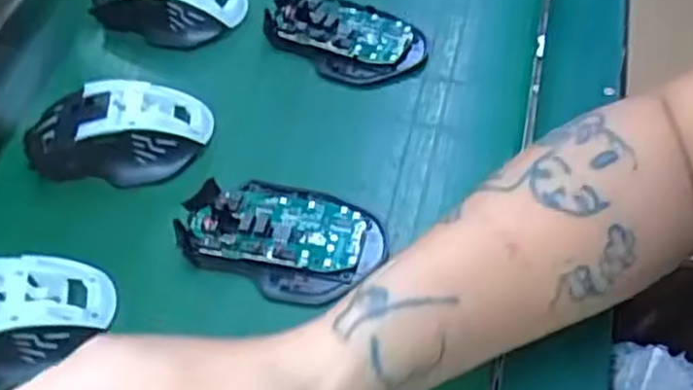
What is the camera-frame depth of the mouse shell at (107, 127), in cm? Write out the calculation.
Opposite edges: (29, 126), (210, 143)
Physical span across the line of sight ≈ 11.4 cm
Span in pixels = √((210 - 29)² + (143 - 126)²) = 182 px
Focal length ≈ 760 px
Distance = focal length × physical span / span in pixels = 760 × 11.4 / 182 = 47.6 cm
